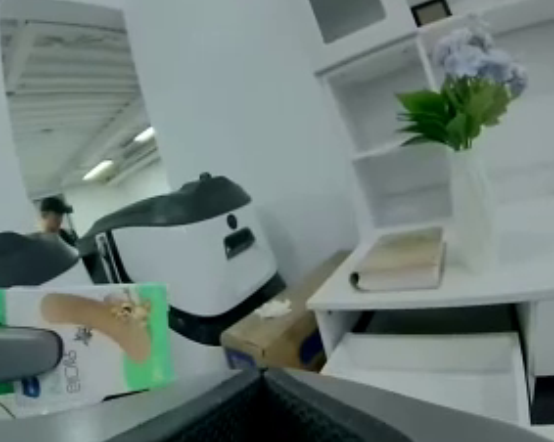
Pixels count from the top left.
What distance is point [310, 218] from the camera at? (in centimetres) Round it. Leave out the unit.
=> 122
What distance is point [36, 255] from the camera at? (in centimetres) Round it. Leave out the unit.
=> 52
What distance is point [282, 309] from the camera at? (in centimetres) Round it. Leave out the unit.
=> 74
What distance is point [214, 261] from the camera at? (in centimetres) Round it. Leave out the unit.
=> 88
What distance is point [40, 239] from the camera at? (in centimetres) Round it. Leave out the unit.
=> 55
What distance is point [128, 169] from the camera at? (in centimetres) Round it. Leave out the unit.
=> 459
